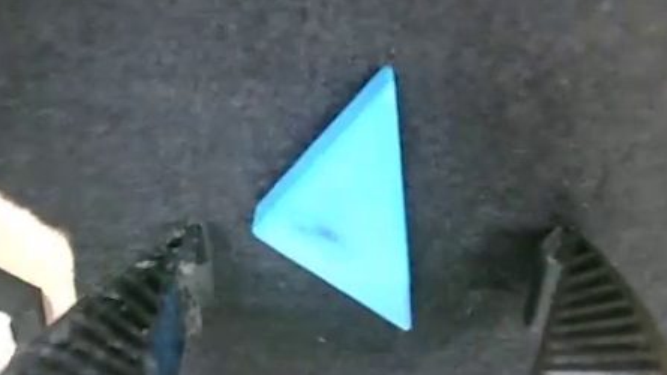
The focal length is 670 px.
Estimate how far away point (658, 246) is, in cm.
11.2
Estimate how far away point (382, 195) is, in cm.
10.8
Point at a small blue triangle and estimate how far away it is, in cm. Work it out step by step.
Position in the image: (332, 215)
Endpoints: (256, 208), (403, 197)
Span in the image = √((403 − 256)² + (208 − 197)²) = 147 px
Actual span ≈ 2.5 cm
Depth = focal length × actual span ÷ span in the image = 670 × 2.5 ÷ 147 = 11.4 cm
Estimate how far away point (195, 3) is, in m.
0.10
